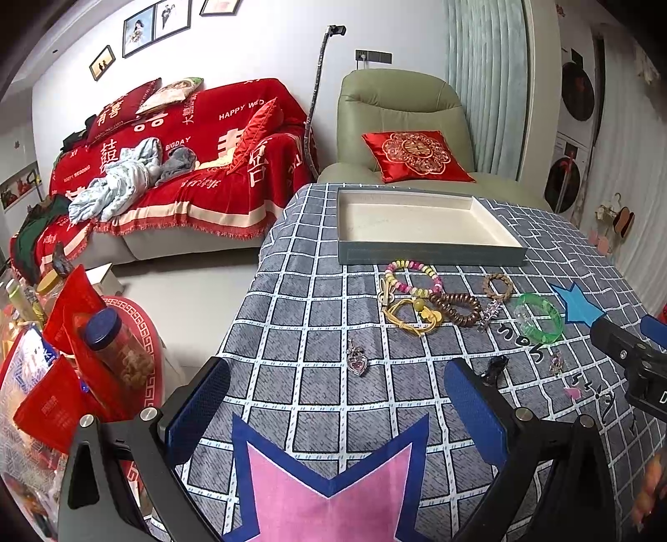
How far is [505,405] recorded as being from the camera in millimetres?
67

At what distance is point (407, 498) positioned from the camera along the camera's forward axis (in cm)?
12.7

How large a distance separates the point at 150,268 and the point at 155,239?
1.286ft

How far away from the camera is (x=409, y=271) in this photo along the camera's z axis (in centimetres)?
32.1

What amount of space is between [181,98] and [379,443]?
1.864 m

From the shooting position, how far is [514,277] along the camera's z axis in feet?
1.021

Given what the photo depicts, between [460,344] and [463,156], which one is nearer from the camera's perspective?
[460,344]

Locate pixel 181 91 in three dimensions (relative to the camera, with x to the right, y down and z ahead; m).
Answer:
(-0.988, -1.231, 1.062)

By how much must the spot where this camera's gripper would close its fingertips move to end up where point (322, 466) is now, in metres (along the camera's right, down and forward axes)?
(-0.010, 0.095, 0.020)

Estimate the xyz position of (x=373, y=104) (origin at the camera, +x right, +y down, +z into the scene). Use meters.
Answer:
(0.196, -0.964, 1.122)

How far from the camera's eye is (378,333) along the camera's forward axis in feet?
0.803

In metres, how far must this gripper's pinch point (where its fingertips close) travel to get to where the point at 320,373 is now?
0.095

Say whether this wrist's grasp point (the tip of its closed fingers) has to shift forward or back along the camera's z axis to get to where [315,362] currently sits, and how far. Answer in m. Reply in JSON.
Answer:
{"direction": "forward", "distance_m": 0.093}

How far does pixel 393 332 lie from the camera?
0.246 meters

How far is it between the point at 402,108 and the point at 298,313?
4.477 ft

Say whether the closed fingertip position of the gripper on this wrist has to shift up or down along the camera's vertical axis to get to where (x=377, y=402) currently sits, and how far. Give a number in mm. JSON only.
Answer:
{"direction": "down", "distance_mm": 59}

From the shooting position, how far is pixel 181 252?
3.643 feet

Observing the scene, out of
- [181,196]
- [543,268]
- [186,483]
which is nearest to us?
[186,483]

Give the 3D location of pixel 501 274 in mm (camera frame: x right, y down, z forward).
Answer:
(232, -15, 309)

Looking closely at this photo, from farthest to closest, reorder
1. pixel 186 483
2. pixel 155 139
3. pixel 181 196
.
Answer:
pixel 155 139
pixel 181 196
pixel 186 483

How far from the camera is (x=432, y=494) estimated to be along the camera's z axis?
4.99 inches

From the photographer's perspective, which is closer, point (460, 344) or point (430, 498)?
point (430, 498)

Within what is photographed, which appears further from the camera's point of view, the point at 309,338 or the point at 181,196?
the point at 181,196

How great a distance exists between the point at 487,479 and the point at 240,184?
109.8 cm

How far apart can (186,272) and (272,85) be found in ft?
4.059

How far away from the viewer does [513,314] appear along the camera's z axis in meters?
0.258

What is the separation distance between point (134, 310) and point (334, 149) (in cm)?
157.0
